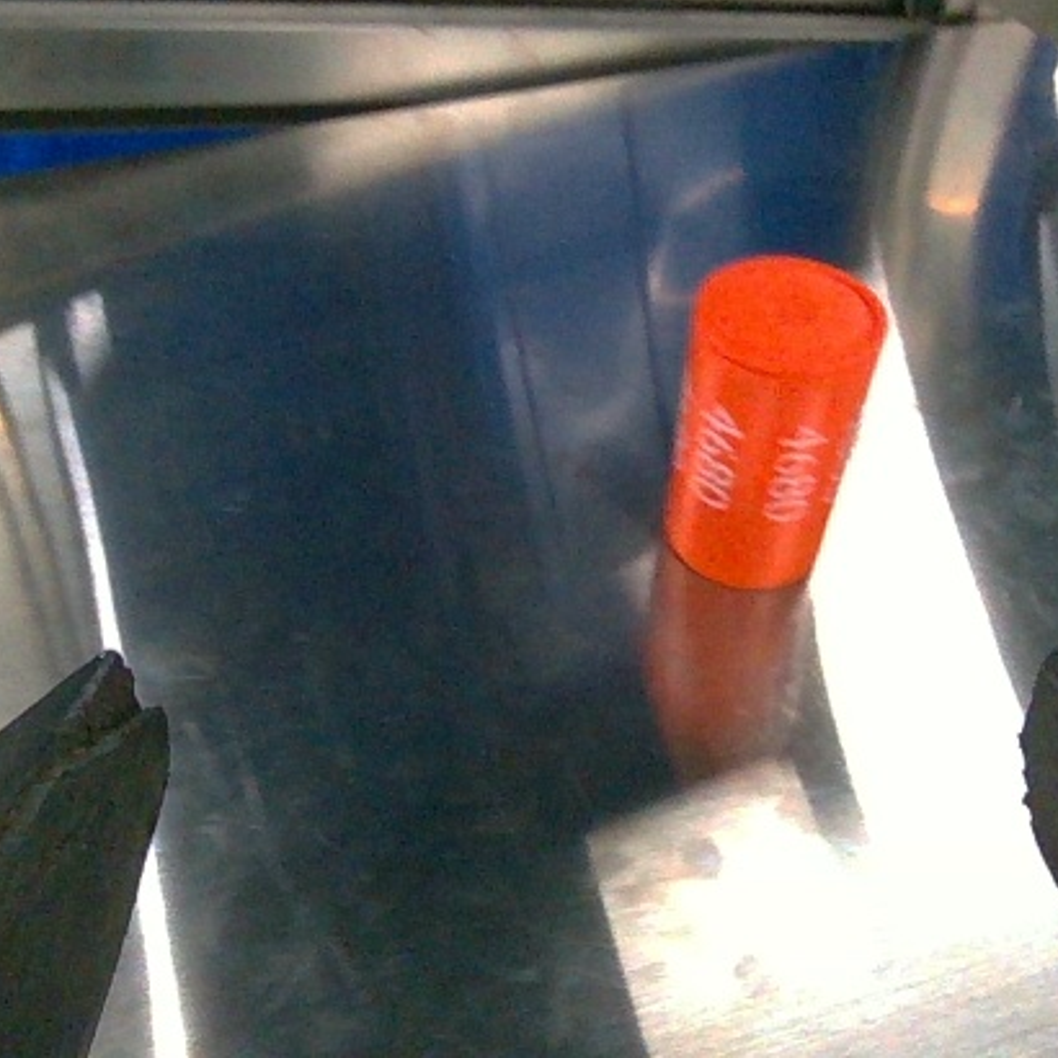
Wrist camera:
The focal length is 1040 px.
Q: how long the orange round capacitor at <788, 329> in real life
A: ~9.2 centimeters
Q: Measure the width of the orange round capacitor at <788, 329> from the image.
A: ~4.4 centimeters
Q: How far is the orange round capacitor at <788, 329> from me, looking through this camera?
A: ~24.9 centimeters
